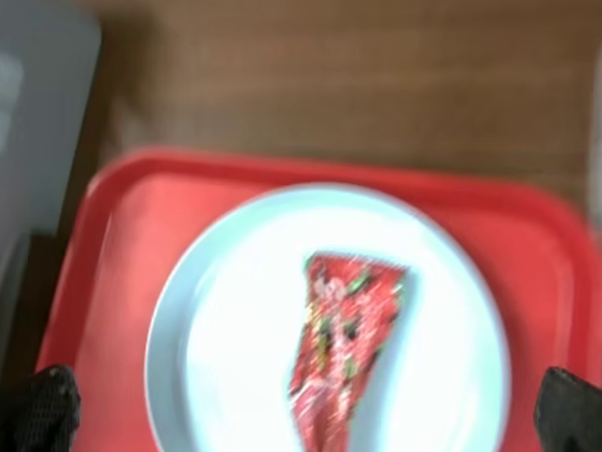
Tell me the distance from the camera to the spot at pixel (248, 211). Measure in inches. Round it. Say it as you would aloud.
Ten inches
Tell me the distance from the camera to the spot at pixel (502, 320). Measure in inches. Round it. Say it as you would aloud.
Ten inches
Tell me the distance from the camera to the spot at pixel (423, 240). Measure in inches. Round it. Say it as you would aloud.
Nine inches
